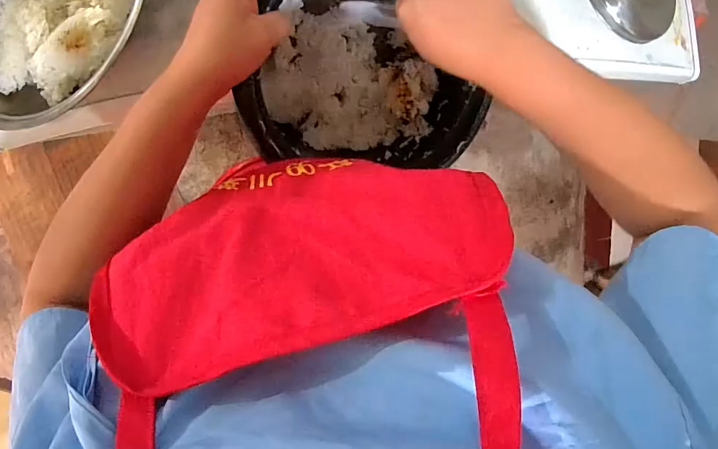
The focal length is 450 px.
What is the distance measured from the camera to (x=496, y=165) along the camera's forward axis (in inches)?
54.80

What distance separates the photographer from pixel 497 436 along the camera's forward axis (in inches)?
5.86

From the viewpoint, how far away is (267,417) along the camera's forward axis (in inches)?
6.66

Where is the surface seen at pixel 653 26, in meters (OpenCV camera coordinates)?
(0.438, -0.291, 0.501)

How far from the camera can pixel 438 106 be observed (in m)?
0.448

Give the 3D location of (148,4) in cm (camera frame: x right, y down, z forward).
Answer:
(-22.6, -24.0, 40.0)

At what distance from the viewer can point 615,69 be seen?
523 millimetres

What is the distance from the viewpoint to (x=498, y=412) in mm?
154

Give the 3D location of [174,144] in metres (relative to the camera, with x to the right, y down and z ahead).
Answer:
(-0.130, -0.057, 0.292)

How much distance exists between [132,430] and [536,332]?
18.9 cm

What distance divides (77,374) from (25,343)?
90 mm

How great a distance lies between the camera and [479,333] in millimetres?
173

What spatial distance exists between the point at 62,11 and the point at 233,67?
0.904 ft

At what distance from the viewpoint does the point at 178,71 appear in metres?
0.268

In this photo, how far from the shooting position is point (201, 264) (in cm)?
22.3
